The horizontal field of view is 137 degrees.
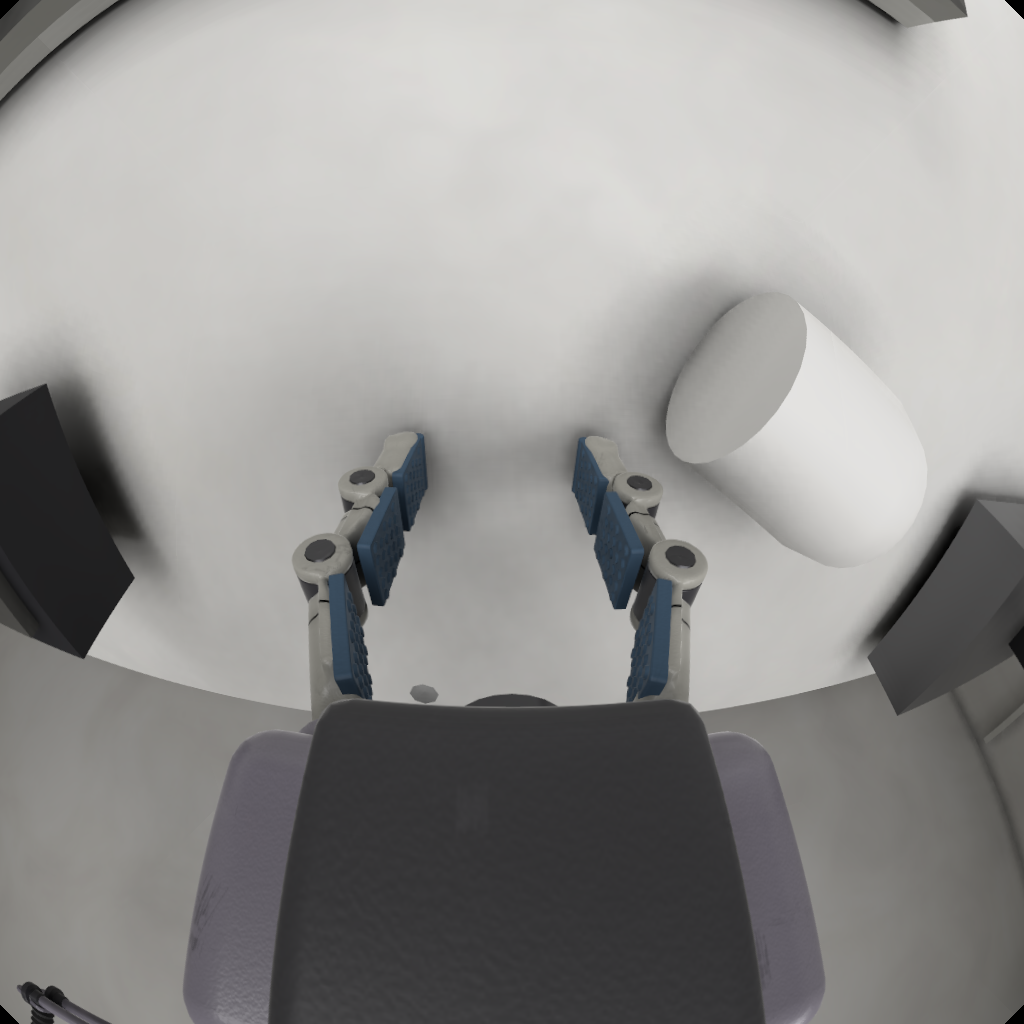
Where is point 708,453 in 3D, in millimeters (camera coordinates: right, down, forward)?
(52, -16, 105)

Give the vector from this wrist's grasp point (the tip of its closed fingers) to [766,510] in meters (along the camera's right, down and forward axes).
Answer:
(0.078, 0.008, -0.030)

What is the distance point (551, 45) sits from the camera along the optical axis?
0.072 meters

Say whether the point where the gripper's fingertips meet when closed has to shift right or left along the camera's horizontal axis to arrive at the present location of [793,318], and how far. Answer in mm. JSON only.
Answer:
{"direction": "right", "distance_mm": 77}

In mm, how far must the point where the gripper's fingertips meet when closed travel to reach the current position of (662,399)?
67

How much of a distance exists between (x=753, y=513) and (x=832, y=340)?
0.057 m

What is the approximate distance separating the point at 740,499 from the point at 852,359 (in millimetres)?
54

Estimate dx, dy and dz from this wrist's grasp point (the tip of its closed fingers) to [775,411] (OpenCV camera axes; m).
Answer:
(0.065, -0.015, -0.055)

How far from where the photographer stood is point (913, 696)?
0.638ft

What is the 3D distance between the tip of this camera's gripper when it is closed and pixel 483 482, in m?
0.028

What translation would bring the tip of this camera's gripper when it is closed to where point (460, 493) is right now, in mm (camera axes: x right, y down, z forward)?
(-17, 1, 29)

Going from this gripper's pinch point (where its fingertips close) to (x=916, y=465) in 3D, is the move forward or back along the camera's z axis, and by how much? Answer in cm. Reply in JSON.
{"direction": "back", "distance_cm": 5.0}

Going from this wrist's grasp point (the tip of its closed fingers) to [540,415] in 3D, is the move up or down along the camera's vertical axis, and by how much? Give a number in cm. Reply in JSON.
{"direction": "up", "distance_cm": 2.6}

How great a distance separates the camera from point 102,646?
262mm

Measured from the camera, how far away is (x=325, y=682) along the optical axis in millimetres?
71

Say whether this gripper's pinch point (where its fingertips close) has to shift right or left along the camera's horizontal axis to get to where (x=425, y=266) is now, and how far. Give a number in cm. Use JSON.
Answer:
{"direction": "left", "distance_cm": 2.3}

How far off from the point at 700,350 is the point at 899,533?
92 mm

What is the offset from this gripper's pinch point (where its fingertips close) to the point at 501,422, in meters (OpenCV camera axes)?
(0.000, -0.023, 0.011)

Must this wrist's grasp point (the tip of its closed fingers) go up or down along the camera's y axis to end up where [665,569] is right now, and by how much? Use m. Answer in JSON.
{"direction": "down", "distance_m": 0.022}

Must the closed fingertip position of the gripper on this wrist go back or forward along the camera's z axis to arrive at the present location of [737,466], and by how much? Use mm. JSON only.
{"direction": "back", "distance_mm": 41}
